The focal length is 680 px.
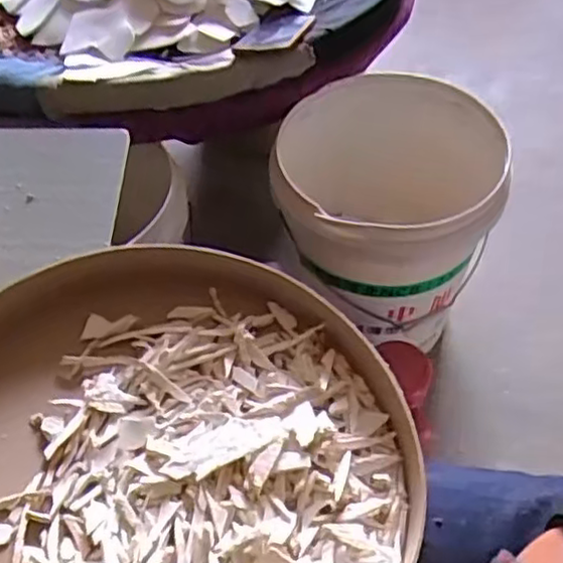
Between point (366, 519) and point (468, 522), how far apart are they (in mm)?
59

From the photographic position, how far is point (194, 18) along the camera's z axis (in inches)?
36.98

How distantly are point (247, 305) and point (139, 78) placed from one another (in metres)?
0.468

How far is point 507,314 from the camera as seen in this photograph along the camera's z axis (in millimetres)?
1111

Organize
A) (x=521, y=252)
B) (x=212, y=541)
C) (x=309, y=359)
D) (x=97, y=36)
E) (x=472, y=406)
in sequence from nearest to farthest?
(x=212, y=541)
(x=309, y=359)
(x=97, y=36)
(x=472, y=406)
(x=521, y=252)

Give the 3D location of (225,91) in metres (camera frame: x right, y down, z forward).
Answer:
(-0.073, -0.241, 0.876)

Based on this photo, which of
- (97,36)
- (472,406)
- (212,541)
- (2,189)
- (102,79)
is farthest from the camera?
(472,406)

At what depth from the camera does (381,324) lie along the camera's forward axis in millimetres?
943

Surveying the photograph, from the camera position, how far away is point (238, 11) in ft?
3.151

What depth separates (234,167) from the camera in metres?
1.088

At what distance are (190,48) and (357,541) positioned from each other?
2.350 ft

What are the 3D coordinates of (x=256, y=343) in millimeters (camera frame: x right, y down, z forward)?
(-18, 43, 470)

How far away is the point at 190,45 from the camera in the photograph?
91.9 cm

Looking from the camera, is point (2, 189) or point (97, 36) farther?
point (97, 36)

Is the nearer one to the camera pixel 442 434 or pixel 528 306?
pixel 442 434

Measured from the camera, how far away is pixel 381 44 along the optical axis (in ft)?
3.171

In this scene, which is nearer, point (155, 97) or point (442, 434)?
point (155, 97)

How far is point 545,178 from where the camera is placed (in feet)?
4.027

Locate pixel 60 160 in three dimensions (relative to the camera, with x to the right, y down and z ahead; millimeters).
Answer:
(-189, -104, 577)

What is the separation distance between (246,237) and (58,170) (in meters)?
0.616

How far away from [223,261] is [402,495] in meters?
0.198

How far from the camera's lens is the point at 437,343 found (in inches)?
40.87

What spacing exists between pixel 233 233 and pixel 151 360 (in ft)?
2.363
